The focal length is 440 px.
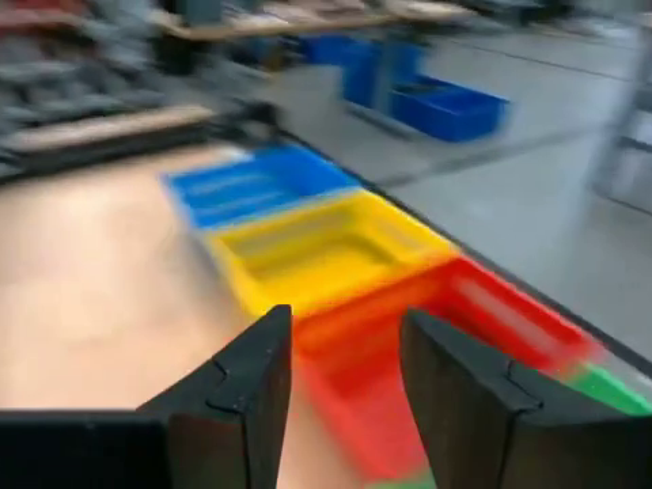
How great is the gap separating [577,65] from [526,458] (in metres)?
5.471

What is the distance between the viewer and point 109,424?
0.033 metres

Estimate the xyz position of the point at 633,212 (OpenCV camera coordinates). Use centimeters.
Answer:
(151.3, -15.7, 223.6)

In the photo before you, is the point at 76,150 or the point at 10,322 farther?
the point at 76,150

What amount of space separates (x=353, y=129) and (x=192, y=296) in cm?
286.1

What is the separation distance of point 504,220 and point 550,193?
45.4 centimetres

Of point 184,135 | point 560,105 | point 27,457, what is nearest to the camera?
point 27,457

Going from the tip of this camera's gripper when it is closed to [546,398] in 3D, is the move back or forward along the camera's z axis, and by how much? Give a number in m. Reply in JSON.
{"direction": "back", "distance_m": 0.047}

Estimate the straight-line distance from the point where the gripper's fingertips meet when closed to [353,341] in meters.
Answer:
0.188

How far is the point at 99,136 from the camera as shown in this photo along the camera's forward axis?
1.937 ft

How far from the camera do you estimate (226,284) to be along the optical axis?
0.368 metres

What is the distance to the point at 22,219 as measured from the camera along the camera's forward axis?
442mm

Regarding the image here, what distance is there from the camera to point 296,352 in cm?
24.6

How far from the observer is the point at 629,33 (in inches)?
206.10

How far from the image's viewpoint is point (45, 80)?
5.835 feet

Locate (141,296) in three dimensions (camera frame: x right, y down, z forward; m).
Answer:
(-0.151, 0.043, 0.351)

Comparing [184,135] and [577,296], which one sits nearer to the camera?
[184,135]

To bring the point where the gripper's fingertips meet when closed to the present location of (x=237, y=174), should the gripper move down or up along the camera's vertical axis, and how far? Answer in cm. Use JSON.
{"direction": "up", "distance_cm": 9.0}

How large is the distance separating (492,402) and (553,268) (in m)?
1.979

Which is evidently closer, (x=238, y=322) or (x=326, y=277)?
(x=238, y=322)

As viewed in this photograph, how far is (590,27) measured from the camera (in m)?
5.402

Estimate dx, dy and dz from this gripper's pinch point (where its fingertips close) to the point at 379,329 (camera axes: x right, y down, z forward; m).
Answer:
(0.032, 0.039, 0.192)

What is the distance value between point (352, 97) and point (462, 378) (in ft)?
11.247

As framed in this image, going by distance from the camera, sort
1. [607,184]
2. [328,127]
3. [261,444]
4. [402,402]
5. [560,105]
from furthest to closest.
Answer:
[560,105]
[328,127]
[607,184]
[402,402]
[261,444]

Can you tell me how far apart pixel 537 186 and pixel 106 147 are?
2.354 metres

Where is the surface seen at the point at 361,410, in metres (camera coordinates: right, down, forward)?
(0.022, 0.102, 0.271)

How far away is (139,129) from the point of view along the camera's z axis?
0.620 metres
